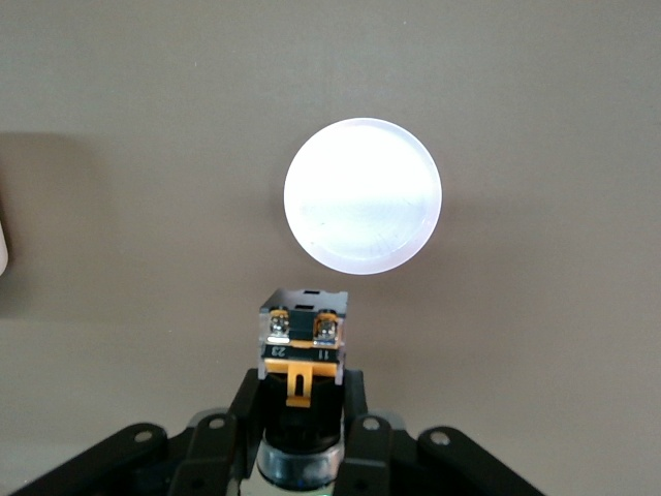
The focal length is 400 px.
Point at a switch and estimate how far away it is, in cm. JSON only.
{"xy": [303, 337], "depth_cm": 13.4}
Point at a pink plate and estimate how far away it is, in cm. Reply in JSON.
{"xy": [363, 194], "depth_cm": 47.9}
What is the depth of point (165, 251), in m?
0.522
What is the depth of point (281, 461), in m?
0.132
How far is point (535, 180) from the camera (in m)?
0.466
